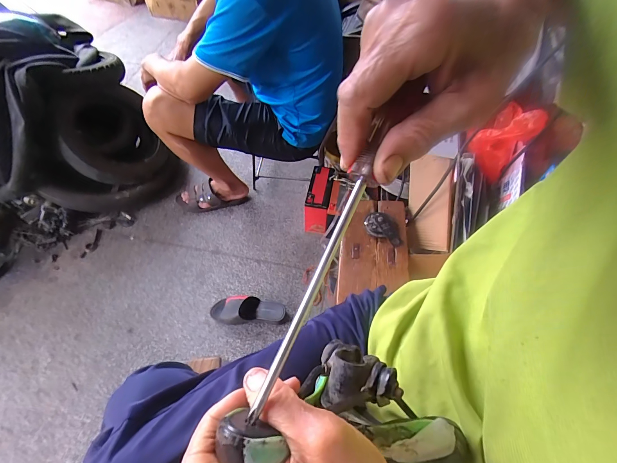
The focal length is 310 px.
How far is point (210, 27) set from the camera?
27.66 inches

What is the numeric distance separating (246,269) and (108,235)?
549 mm

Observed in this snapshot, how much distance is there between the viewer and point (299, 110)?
0.935m

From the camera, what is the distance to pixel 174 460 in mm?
246

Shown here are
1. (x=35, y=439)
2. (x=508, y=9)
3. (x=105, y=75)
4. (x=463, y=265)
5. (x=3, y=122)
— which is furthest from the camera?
(x=105, y=75)

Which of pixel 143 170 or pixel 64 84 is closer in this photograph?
pixel 64 84

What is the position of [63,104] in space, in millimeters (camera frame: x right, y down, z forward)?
(-797, -415, 1019)

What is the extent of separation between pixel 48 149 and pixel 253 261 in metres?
0.741

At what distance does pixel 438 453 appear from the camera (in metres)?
0.248

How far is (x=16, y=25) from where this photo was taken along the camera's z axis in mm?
1087

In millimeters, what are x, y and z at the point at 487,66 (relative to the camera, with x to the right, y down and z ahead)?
(87, -80, 151)

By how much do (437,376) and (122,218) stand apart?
1.252 m

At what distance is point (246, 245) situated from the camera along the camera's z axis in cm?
115.3

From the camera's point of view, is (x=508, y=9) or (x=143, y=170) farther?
(x=143, y=170)

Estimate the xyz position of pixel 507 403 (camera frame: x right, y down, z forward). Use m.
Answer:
(0.156, 0.135, 0.245)

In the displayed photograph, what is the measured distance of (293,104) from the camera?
920 mm

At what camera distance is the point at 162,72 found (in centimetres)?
83.0

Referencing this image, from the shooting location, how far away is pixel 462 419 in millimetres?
291

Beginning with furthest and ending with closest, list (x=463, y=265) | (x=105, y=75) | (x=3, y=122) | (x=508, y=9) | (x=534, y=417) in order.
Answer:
(x=105, y=75), (x=3, y=122), (x=463, y=265), (x=534, y=417), (x=508, y=9)

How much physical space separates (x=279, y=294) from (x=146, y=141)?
949mm

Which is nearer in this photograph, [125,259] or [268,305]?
[268,305]

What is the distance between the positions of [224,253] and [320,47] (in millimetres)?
724

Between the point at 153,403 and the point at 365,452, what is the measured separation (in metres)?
0.221
